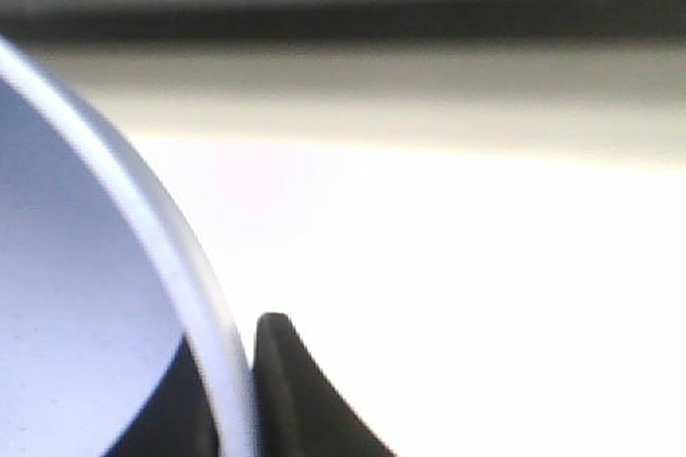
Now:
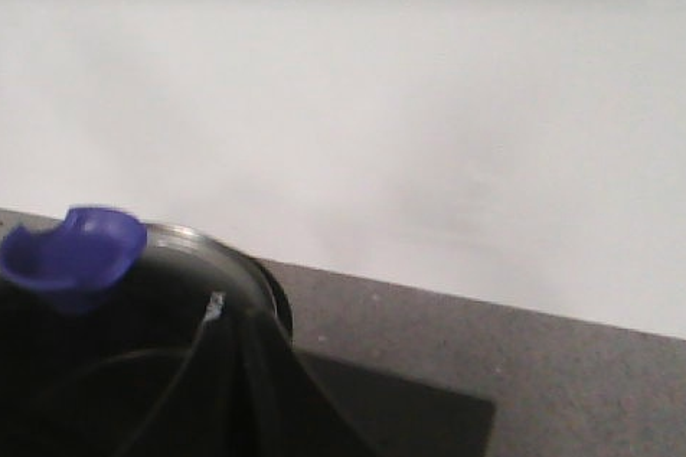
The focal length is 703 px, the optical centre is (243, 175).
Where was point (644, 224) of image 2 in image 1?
out of view
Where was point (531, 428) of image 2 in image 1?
out of view
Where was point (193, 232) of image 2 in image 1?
out of view
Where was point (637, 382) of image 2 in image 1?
out of view
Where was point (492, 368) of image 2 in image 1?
out of view
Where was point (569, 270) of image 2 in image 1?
out of view
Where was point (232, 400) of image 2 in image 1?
on the gripper
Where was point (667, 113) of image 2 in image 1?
out of view
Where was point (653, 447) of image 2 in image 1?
out of view
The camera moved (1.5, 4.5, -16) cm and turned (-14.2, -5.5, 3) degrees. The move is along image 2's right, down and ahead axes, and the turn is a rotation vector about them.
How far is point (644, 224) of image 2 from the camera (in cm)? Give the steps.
Same point in image 1: out of view, so can't triangulate
Estimated depth ≈ 46.5 cm
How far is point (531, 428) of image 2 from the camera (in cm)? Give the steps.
Same point in image 1: out of view, so can't triangulate
Estimated depth ≈ 43.0 cm
